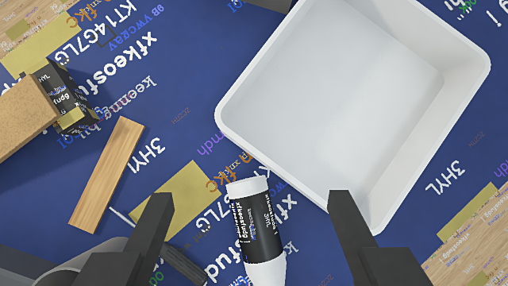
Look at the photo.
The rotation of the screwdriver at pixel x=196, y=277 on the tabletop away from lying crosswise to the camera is 38 degrees.
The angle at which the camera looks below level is 85 degrees.
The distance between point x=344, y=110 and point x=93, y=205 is 31.3cm.
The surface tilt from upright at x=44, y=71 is 90 degrees.
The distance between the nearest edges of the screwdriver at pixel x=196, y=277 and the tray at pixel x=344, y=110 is 13.4cm.
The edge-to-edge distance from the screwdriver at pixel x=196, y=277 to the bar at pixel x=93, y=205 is 0.7cm.
